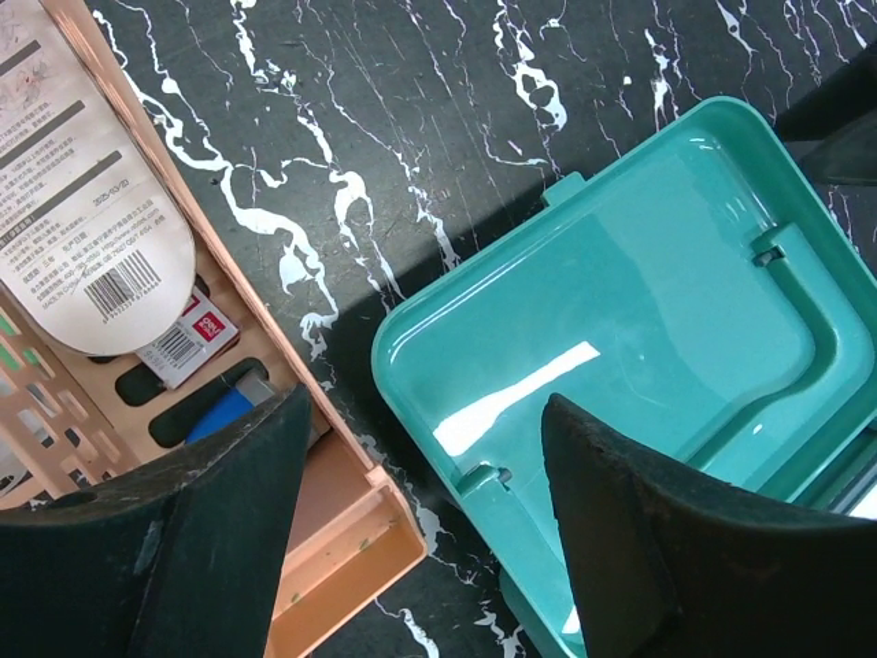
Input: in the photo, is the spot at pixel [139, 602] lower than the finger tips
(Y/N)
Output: Y.
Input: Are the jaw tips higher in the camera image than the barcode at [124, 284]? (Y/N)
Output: N.
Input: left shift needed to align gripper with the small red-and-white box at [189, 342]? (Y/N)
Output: Y.
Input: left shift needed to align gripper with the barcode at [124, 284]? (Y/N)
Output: Y.
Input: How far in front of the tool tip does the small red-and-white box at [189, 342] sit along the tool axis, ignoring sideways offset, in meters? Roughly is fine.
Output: Around 0.06 m forward.
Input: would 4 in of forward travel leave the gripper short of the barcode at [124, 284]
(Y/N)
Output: N.
